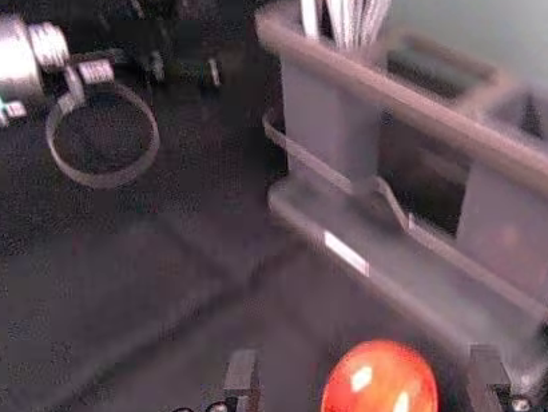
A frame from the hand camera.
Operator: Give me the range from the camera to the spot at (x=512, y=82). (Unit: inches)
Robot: It's roughly 10.0 inches from the lens.
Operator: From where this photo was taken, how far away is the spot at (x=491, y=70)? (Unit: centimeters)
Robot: Around 26.7 centimeters.
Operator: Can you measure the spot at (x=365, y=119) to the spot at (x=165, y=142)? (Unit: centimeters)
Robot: ~23.5 centimeters
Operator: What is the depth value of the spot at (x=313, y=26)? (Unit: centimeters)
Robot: The camera is 32.2 centimeters from the spot at (x=313, y=26).
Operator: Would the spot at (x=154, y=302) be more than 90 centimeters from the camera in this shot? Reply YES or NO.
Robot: NO
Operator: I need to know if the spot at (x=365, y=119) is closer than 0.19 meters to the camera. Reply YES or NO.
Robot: NO
